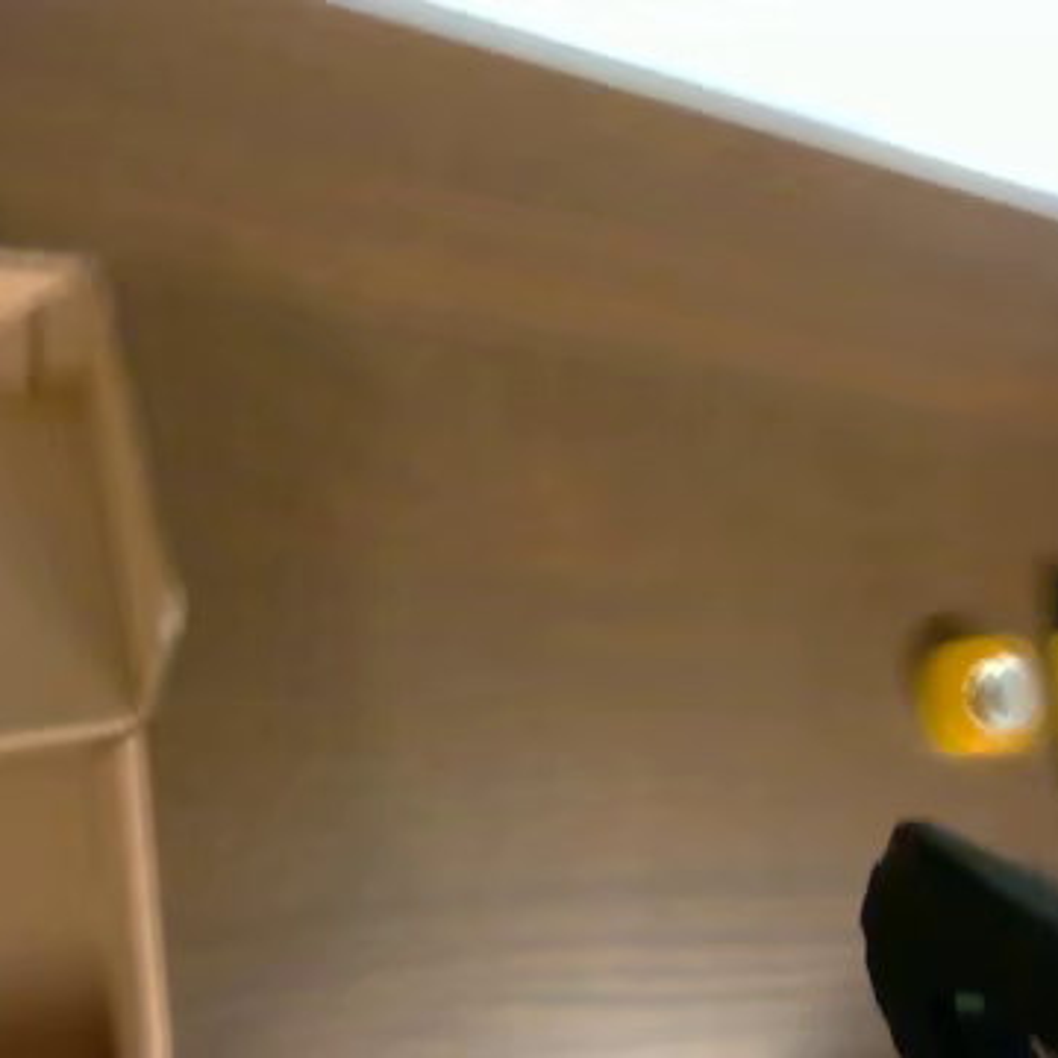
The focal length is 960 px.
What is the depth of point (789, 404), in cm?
46.2
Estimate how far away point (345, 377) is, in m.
0.377
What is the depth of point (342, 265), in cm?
38.8
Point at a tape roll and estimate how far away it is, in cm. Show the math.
Pixel: (980, 689)
Opposite edges: (921, 695), (1041, 695)
Apparent size = 1041 - 921 = 120 px
Real size ≈ 6.0 cm
Depth = focal length · real size / apparent size = 960 · 6.0 / 120 = 48.0 cm
